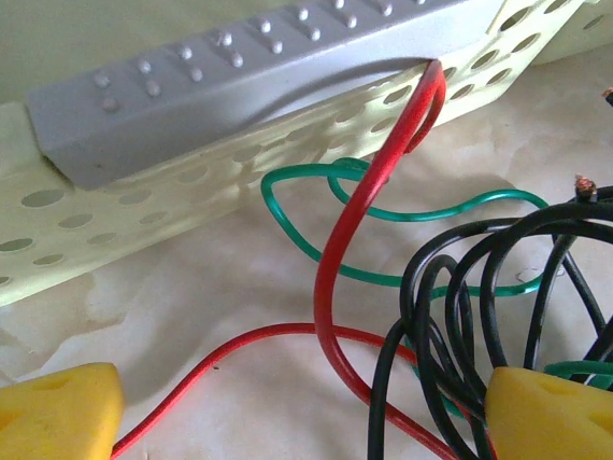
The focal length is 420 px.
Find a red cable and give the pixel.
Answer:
[340,239]

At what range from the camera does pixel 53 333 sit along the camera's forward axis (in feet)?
0.42

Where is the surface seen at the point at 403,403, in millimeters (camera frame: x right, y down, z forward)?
(29, 52, 127)

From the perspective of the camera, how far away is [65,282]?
13.3 centimetres

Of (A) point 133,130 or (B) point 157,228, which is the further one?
(B) point 157,228

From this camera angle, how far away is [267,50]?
6.3 centimetres

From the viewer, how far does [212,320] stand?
0.13 m

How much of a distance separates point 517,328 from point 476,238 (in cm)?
3.1

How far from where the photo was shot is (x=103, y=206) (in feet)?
0.32

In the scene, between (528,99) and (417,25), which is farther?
(528,99)

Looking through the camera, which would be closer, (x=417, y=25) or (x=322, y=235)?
(x=417, y=25)

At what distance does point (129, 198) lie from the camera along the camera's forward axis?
100mm

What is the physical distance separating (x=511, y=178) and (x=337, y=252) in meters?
0.11

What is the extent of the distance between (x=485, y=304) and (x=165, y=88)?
86mm

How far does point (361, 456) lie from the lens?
0.12 m

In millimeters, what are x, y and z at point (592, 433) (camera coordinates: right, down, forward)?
(44, 31, 65)

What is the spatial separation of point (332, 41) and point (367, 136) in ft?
0.23

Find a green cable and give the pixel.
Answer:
(388, 215)

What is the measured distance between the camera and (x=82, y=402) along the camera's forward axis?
79 mm
